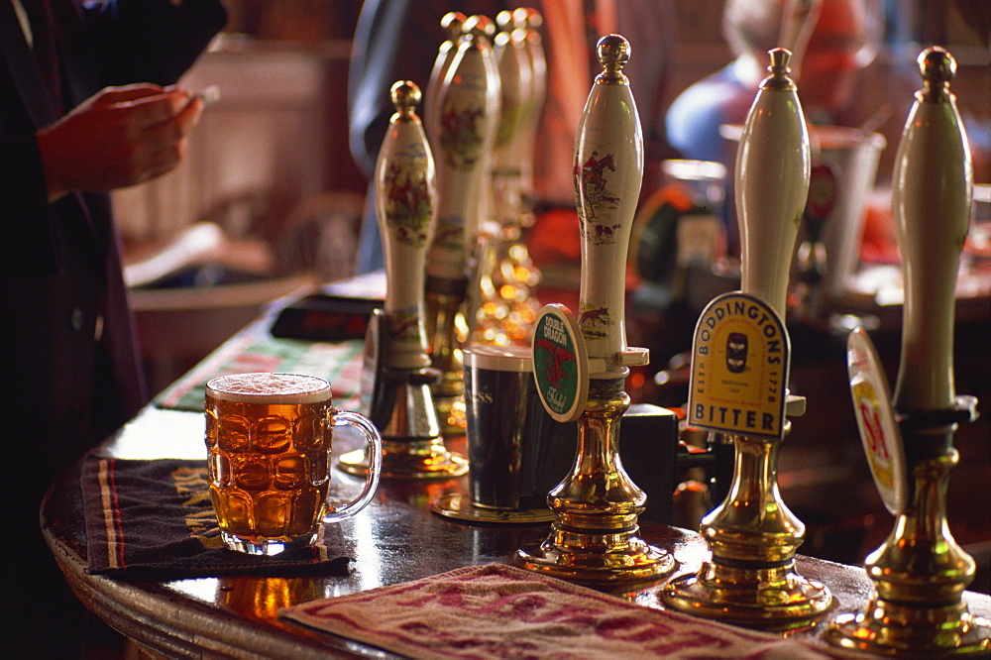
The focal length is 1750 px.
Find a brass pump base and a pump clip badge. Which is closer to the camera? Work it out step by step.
Brass pump base: pixel (598, 506), depth ≈ 136.8 cm
Pump clip badge: pixel (876, 421), depth ≈ 123.4 cm
Compare the depths: 123.4 < 136.8
Answer: pump clip badge
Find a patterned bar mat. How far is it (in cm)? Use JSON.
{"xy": [177, 525], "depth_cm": 145.9}
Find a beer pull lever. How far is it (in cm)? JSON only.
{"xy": [754, 382], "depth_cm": 126.1}
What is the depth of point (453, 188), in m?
1.840
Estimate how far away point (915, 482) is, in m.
1.215
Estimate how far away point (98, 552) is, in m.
1.384
